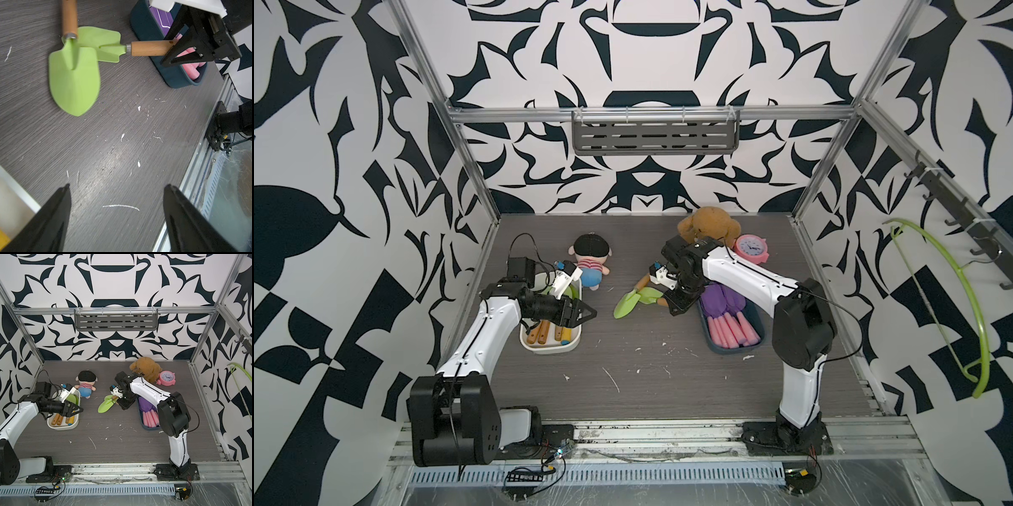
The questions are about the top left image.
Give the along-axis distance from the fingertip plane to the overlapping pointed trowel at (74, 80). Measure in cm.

15.0 centimetres

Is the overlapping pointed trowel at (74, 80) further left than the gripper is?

yes

